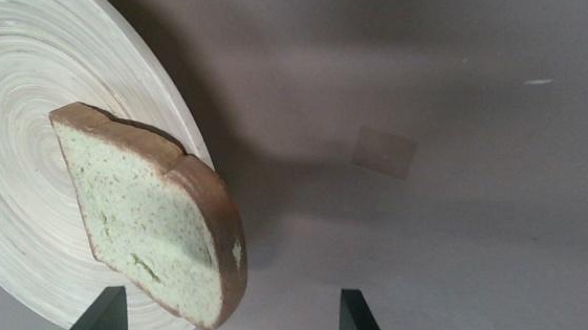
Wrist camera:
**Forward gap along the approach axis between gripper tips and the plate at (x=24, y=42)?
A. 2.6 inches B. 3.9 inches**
B.

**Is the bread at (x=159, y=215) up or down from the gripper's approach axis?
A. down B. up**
B.

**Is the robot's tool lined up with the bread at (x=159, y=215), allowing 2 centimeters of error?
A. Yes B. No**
B.

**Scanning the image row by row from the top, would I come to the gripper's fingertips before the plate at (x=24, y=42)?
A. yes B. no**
B.

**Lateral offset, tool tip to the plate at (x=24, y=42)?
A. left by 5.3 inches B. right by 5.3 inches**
A.

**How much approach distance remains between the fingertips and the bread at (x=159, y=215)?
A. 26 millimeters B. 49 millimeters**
B.

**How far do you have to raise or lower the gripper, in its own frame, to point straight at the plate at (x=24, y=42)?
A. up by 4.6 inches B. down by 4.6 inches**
A.

